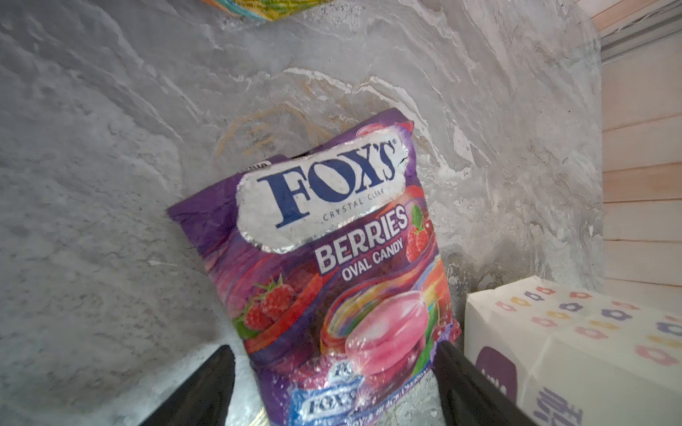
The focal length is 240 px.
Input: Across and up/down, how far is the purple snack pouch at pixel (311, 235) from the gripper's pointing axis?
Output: left by 0.4in / up by 1.6in
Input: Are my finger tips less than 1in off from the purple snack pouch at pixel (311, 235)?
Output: no
